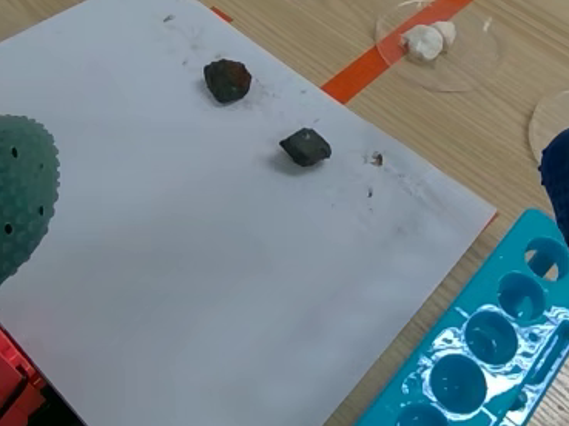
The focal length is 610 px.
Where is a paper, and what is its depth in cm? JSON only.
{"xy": [213, 289], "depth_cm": 29.4}
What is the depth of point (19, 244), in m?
0.100
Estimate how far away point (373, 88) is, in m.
0.391
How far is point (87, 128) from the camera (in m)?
0.343
